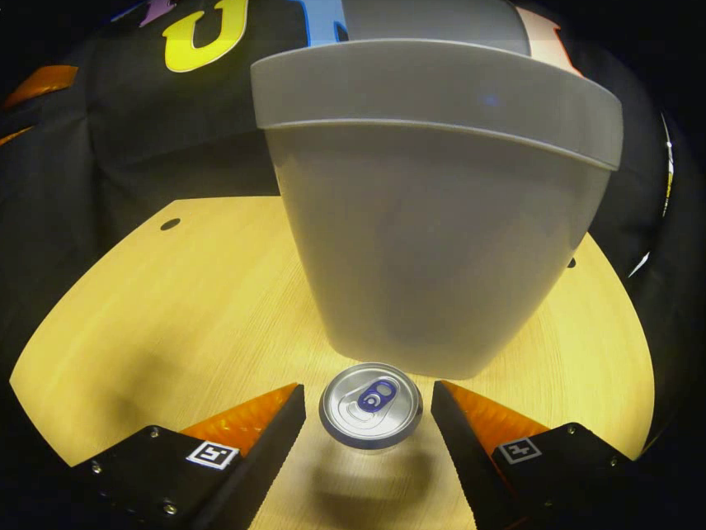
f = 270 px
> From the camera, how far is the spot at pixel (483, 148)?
Approximately 8.3 cm
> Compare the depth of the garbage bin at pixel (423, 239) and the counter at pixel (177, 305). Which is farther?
The counter
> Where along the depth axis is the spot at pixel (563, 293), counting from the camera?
Approximately 30.6 cm
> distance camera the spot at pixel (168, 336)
Approximately 27.3 cm
